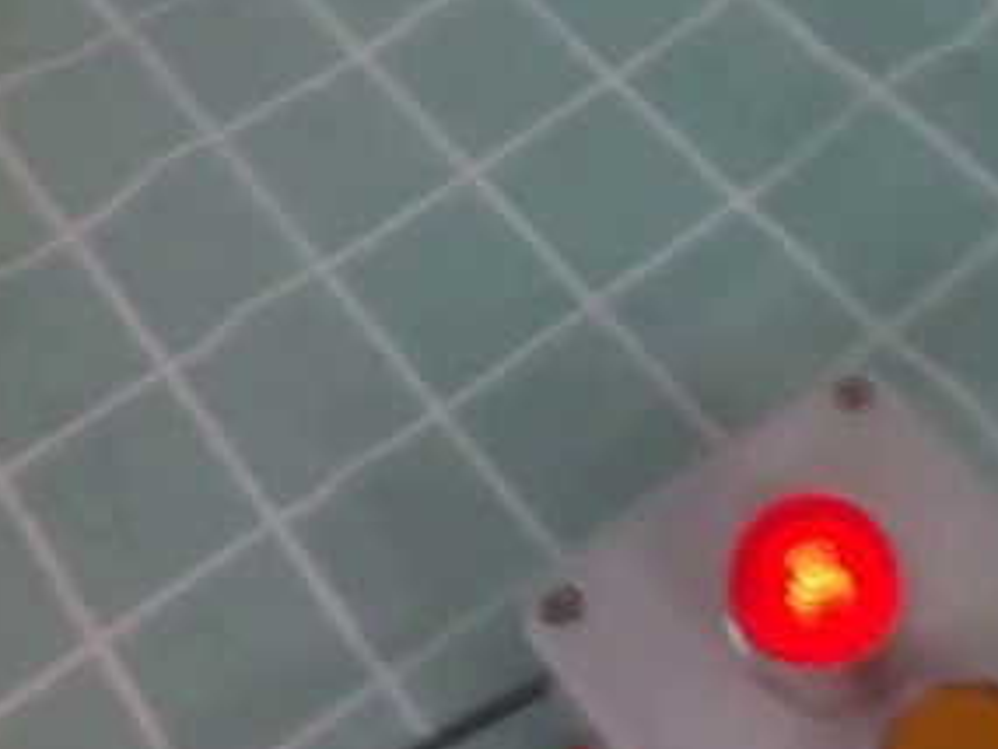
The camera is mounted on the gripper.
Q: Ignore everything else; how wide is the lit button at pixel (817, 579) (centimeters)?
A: roughly 2.6 cm
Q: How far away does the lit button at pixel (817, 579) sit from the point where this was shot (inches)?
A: The depth is 12.7 in.
